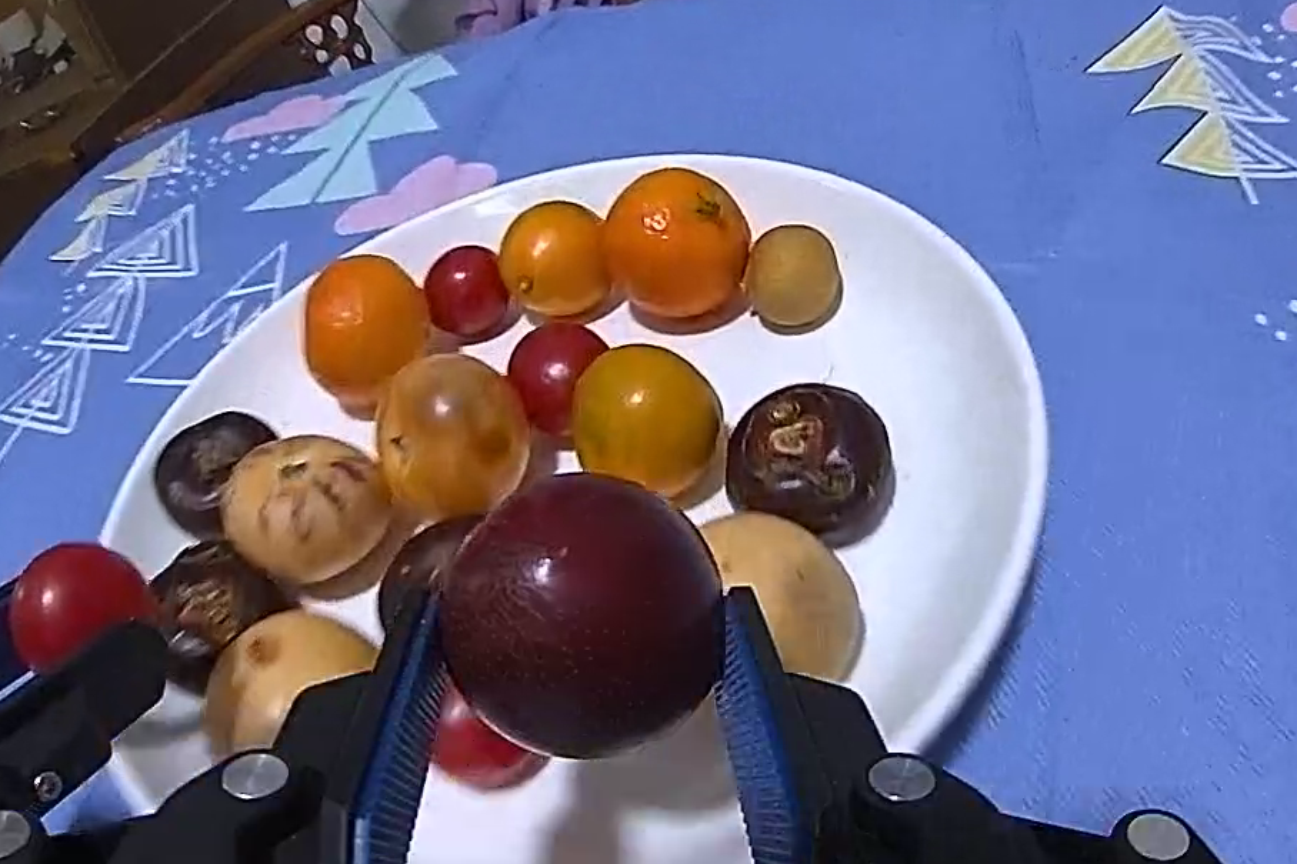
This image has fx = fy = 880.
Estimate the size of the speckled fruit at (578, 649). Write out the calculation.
Actual span ≈ 3.7 cm
Opposite edges: (576, 756), (582, 473)
Span in the image = √((582 - 576)² + (756 - 473)²) = 283 px
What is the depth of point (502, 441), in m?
0.216
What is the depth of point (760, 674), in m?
0.097
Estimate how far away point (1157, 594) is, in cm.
17.2
